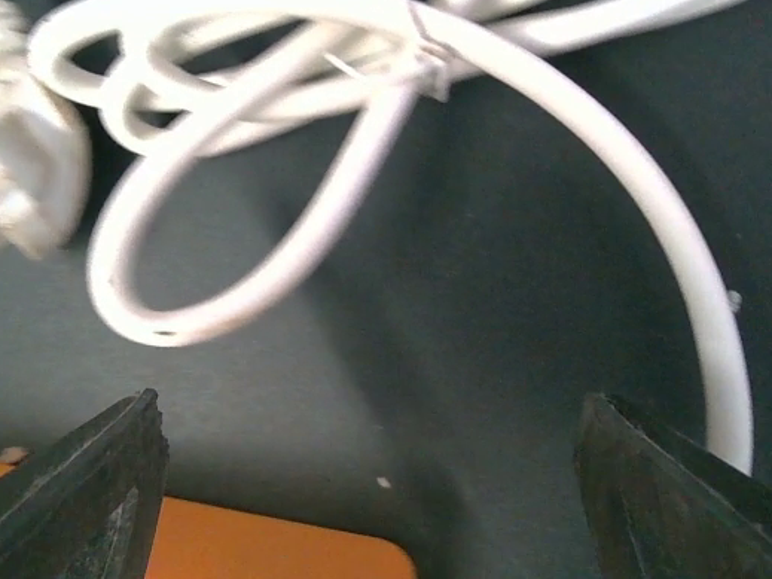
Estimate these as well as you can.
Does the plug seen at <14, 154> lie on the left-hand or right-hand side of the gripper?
Left
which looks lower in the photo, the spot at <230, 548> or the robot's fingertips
The spot at <230, 548>
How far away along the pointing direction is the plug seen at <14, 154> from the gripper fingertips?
4.3 centimeters
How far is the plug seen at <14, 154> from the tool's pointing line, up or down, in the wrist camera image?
Up 3.2 centimeters
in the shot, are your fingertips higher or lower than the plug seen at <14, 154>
Lower
